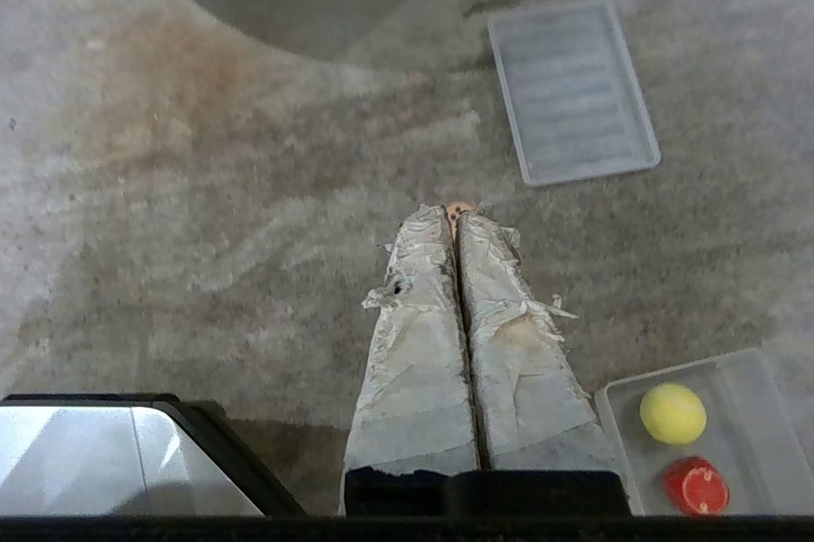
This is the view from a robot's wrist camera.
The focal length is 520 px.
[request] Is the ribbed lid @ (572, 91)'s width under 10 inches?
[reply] Yes
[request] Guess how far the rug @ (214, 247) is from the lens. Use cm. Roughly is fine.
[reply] 69
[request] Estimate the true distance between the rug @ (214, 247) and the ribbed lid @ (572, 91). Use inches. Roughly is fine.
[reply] 21
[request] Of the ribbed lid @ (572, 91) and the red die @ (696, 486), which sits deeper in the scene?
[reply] ribbed lid
